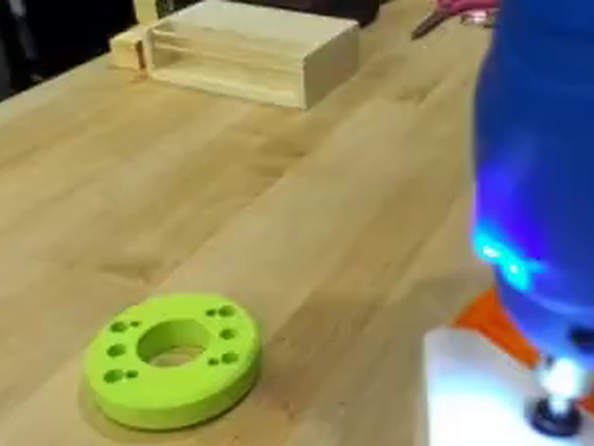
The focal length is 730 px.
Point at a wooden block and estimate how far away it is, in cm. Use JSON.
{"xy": [263, 55], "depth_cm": 68.7}
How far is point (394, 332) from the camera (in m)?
0.424
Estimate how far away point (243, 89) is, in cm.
70.1
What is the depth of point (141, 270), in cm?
47.3
